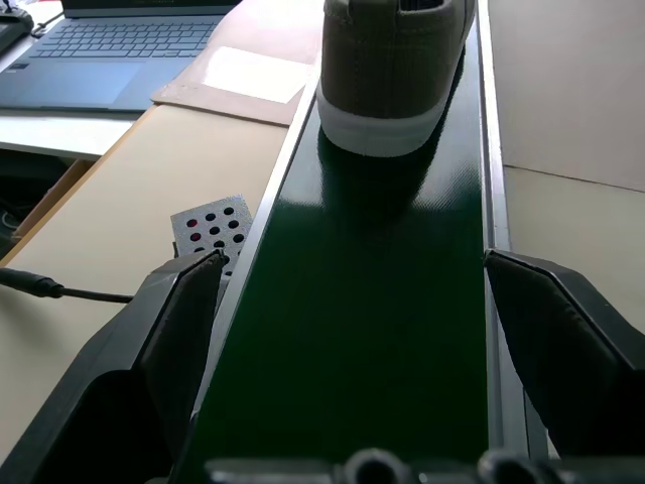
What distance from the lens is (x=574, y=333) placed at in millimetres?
68

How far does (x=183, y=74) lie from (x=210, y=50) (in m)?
0.04

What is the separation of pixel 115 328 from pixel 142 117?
27.6 cm

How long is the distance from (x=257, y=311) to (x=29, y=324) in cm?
14.4

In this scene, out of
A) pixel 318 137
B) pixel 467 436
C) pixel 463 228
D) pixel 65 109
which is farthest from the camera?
pixel 65 109

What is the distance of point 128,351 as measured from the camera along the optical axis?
0.202ft

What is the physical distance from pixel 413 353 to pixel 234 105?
241 mm

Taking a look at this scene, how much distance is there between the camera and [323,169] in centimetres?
17.4

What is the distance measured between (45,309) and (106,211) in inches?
2.69

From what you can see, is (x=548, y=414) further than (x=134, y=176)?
No

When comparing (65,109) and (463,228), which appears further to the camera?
(65,109)

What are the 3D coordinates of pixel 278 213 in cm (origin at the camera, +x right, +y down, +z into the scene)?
(-1.8, -1.1, 16.2)

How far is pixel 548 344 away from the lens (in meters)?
0.07

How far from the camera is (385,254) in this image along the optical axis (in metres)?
0.14

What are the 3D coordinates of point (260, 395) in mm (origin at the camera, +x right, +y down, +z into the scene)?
(-18, 46, 116)

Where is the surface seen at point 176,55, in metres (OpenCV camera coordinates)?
(-0.173, -0.221, 0.467)

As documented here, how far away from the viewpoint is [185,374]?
0.248 feet

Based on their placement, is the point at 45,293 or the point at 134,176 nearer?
the point at 45,293

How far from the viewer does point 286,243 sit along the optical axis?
153 millimetres

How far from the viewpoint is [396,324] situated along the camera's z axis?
12.9 cm

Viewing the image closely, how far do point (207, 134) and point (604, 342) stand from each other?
271 millimetres

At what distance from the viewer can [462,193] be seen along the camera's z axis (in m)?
0.16

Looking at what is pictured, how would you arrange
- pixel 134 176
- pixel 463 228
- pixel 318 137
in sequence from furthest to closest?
1. pixel 134 176
2. pixel 318 137
3. pixel 463 228
